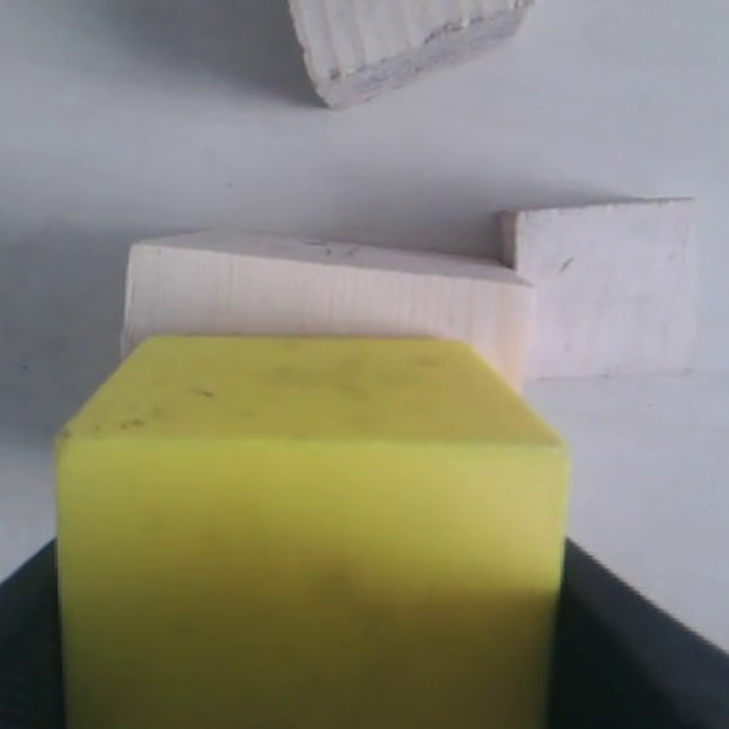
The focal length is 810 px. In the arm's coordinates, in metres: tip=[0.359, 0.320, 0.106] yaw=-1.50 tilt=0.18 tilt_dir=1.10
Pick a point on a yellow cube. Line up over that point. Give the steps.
Yellow cube: pixel (313, 529)
Spot straight below the gripper: (303, 593)
Gap right in the picture: about 0.003 m
Gap up in the picture: about 0.020 m
Picture right, in the arm's axes = (cos(yaw), sin(yaw)) = (cos(-1.50), sin(-1.50)) = (0.071, -0.997)
Picture up, in the arm's axes = (-sin(yaw), cos(yaw)) = (0.997, 0.071)
Move = gap right * picture right + gap up * picture up = 0.003 * (0.071, -0.997) + 0.020 * (0.997, 0.071) = (0.020, -0.002) m
Goal = tip + move = (0.359, 0.320) + (0.020, -0.002) = (0.379, 0.318) m
Distance to move = sqrt(0.020^2 + (-0.002)^2) = 0.02010 m
Lined up to begin with (within 0.02 m)? 0.02010 >= 0.02, so no
